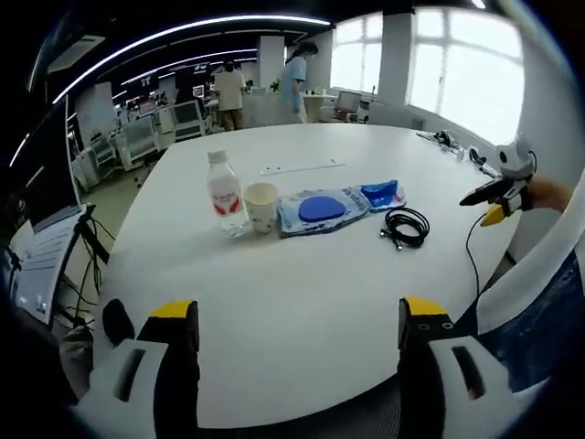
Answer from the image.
Question: Using the camera axes x right, y down, z forward, what are the x, y, z coordinates of the thin white strip in centimetres?
Answer: (0.9, -15.9, 60.7)

Question: If the camera's axes are x right, y down, z forward, what are the coordinates of the smaller blue packet relative to the camera, in centimetres?
Answer: (22.1, -6.3, 47.7)

Question: where is the paper cup relative to the camera? answer as x, y, z in centimetres, using x right, y down, z forward.
Answer: (-6.6, -1.8, 32.8)

Question: What is the position of the blue disc expressed in the camera frame? Axes: x right, y down, z forward. Answer in centimetres.
Answer: (4.7, -1.6, 42.3)

